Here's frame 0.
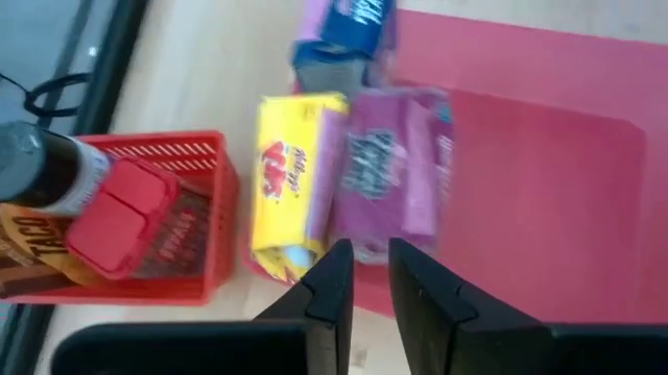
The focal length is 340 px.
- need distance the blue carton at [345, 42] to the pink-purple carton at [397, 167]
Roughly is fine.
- 6 cm
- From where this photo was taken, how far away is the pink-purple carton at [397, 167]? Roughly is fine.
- 14 cm
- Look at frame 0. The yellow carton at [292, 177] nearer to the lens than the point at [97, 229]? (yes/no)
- Yes
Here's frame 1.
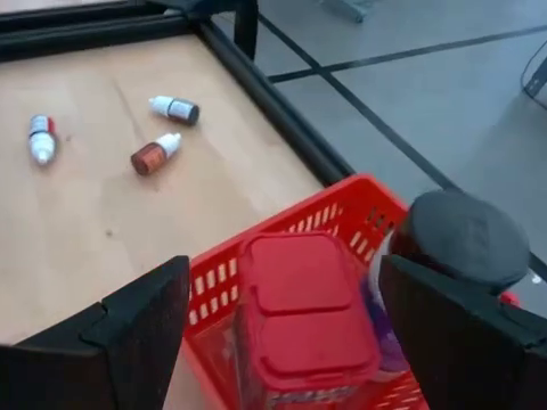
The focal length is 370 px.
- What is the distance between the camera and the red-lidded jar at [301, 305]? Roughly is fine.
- 14 cm
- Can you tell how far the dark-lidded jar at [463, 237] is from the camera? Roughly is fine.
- 14 cm
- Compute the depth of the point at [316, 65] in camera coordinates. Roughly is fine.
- 218 cm
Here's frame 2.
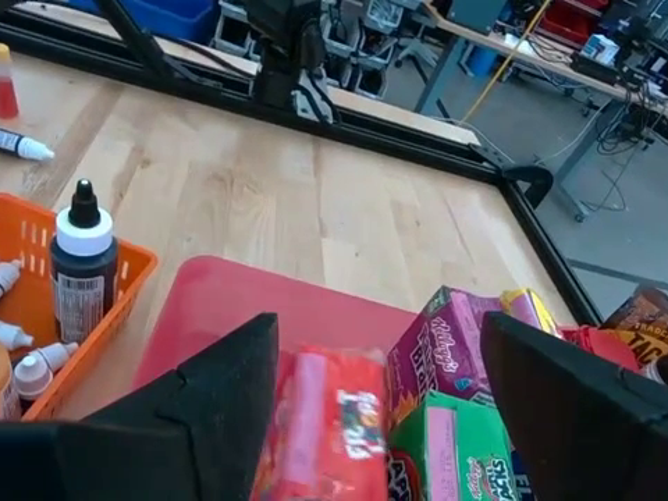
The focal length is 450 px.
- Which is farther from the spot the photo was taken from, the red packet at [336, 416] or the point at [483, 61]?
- The point at [483, 61]
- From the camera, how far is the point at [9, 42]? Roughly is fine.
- 51 cm
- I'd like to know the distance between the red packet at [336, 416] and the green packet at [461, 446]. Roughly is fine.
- 6 cm
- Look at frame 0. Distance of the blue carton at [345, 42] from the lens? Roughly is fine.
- 14 cm
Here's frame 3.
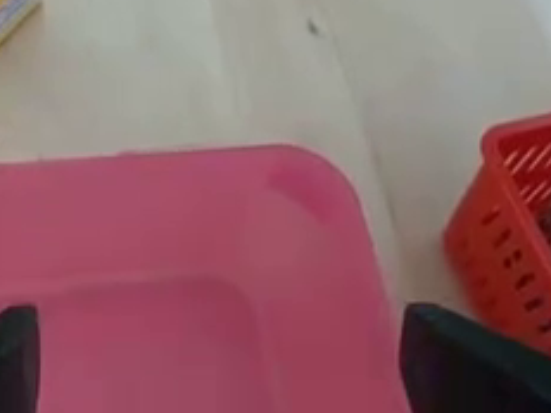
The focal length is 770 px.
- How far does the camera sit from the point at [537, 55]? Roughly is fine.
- 34 cm
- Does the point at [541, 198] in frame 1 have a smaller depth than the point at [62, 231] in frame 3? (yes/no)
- No
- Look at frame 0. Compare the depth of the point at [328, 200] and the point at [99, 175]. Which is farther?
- The point at [99, 175]
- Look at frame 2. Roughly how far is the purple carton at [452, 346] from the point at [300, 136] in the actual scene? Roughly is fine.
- 43 cm
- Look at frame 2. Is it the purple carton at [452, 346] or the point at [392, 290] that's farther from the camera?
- The point at [392, 290]
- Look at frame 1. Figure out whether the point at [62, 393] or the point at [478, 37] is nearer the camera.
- The point at [62, 393]
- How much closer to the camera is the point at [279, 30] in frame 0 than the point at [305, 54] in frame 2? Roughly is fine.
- 24 cm
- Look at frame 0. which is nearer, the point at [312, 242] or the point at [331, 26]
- The point at [312, 242]
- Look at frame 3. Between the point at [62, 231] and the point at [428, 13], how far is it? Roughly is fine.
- 20 cm
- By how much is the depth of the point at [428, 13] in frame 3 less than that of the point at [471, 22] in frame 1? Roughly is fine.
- 254 cm
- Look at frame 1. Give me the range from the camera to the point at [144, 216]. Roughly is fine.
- 26 cm
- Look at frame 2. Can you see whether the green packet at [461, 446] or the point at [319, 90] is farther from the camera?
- The point at [319, 90]
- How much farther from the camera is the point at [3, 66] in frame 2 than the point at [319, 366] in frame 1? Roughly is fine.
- 27 cm
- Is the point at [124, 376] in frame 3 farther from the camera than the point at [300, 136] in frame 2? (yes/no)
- No
